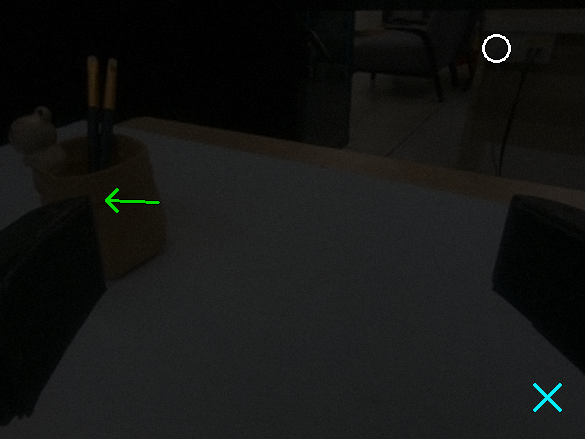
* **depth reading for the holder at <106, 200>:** 9.1 inches
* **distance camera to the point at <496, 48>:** 51.0 inches
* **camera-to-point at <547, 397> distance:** 7.2 inches
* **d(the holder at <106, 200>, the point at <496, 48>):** 55.6 inches
